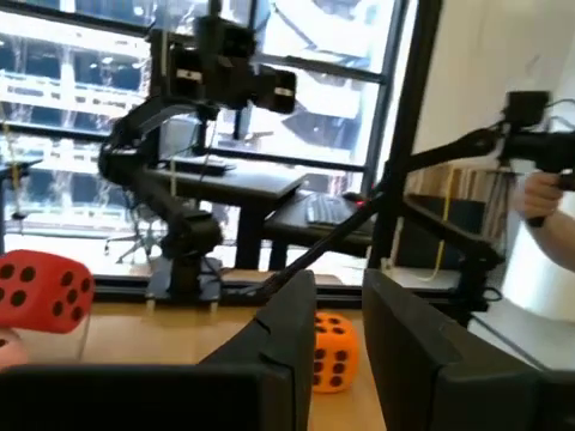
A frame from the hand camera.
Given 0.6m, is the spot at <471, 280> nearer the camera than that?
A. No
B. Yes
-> A. No
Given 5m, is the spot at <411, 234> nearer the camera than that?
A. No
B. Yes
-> B. Yes
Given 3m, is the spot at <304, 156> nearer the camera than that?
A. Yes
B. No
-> B. No
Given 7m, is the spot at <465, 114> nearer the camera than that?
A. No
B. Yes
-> B. Yes
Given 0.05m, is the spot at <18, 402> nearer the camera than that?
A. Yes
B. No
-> A. Yes
